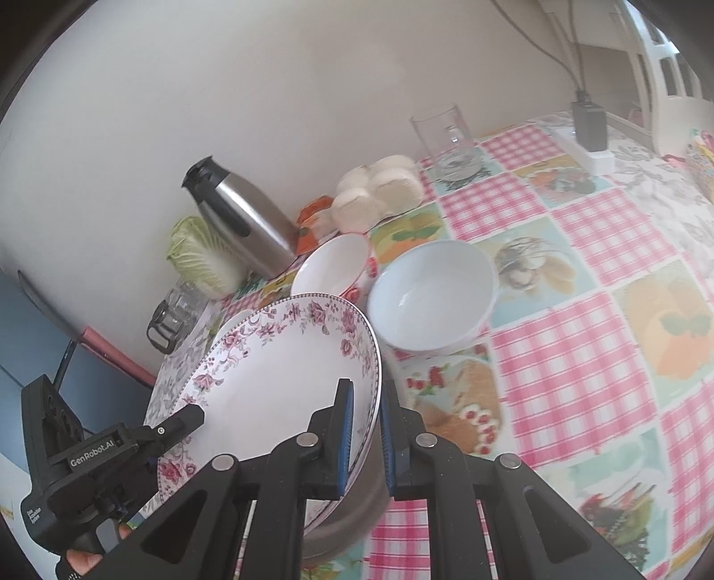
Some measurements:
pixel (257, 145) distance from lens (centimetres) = 49
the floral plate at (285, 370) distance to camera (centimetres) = 19
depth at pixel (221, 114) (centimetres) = 42
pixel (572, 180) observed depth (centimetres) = 25
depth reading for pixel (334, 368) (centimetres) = 17
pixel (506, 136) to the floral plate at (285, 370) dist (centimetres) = 53
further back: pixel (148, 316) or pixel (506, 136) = pixel (148, 316)
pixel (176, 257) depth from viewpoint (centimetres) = 48
